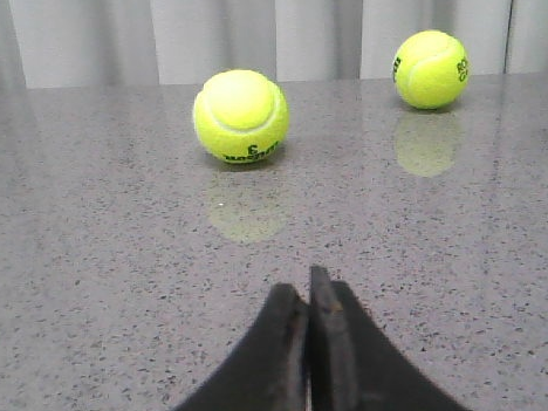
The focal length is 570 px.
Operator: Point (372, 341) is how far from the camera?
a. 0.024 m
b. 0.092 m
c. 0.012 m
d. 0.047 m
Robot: b
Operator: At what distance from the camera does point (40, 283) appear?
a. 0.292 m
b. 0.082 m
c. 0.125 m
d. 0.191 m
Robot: a
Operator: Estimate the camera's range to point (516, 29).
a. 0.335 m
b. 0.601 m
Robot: b
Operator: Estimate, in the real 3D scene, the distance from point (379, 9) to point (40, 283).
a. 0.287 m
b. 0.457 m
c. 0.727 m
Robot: b
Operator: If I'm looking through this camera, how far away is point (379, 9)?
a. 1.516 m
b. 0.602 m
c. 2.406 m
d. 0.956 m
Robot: b
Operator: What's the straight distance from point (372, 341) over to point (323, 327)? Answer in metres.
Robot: 0.013 m.
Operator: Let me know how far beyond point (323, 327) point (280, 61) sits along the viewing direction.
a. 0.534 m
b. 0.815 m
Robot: a
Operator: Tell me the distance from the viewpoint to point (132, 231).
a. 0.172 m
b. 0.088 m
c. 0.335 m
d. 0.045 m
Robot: c
